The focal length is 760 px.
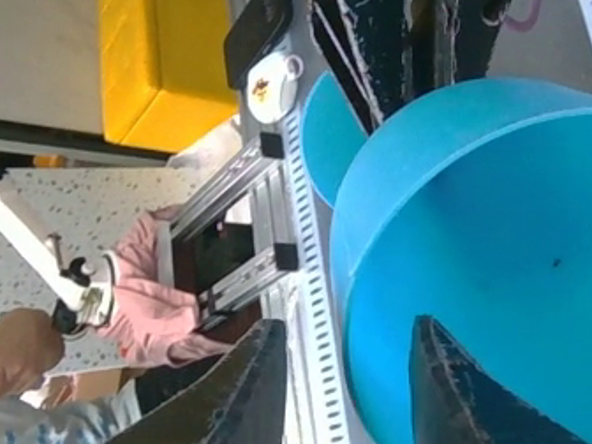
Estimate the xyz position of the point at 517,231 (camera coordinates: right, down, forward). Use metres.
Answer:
(0.059, 0.003, 0.197)

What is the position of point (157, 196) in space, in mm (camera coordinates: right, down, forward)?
(-476, -88, 2709)

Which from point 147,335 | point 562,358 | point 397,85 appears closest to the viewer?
point 562,358

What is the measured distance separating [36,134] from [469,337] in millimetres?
2603

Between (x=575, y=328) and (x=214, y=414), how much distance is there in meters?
0.125

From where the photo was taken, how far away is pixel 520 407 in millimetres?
93

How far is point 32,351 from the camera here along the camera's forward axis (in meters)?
1.030

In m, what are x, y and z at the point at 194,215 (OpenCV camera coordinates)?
(-0.123, -0.007, 0.954)

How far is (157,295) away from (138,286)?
2.8 centimetres

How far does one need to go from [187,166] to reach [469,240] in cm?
262.6

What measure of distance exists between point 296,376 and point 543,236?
588mm

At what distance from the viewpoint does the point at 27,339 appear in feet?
3.378

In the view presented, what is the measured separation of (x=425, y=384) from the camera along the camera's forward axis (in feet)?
0.365

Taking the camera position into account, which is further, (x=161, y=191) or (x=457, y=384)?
(x=161, y=191)

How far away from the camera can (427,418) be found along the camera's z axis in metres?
0.108

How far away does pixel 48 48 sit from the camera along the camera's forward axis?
2690 millimetres

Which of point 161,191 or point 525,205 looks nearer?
point 525,205

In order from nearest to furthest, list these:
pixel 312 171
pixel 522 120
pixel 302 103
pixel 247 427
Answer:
pixel 247 427
pixel 522 120
pixel 312 171
pixel 302 103

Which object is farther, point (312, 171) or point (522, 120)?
point (312, 171)

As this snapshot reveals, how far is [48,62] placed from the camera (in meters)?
2.680

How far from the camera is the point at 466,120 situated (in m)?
0.148

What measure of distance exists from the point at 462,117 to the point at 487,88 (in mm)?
20

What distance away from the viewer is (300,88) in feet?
2.594
